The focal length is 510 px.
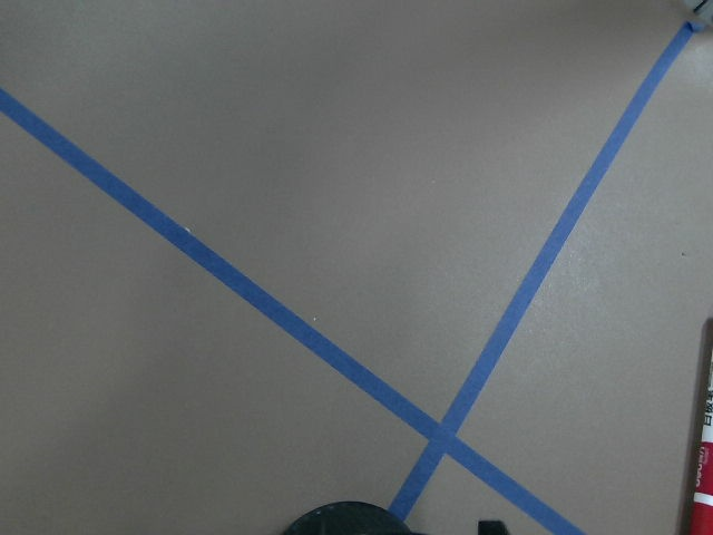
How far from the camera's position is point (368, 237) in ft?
0.950

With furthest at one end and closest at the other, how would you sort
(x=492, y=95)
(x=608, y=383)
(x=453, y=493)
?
(x=492, y=95)
(x=608, y=383)
(x=453, y=493)

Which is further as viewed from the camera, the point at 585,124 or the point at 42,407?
the point at 585,124

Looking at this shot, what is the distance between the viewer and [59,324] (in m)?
0.247

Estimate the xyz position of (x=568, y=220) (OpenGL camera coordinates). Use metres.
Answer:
(0.131, 0.028, -0.317)

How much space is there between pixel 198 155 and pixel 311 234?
0.250 feet

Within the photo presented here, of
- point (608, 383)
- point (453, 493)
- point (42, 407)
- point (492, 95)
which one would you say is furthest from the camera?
point (492, 95)

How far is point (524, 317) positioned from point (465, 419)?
0.068 m

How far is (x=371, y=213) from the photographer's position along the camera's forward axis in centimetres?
29.4

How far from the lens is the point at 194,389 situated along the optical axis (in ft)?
0.821

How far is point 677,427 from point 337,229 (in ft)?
0.735

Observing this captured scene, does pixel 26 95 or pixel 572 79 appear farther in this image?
pixel 572 79

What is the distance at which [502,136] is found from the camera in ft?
1.070

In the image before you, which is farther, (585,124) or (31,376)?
(585,124)

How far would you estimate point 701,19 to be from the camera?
38.7 cm

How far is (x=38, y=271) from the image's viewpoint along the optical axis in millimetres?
252

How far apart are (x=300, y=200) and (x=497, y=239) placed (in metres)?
0.118

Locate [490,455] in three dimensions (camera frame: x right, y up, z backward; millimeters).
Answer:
(70, -99, -268)

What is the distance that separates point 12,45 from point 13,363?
6.94 inches

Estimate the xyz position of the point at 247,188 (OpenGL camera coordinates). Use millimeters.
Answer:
(-60, 42, -284)

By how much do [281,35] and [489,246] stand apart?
181mm

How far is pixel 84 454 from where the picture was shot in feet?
0.766

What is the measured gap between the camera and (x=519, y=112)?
33.4 centimetres
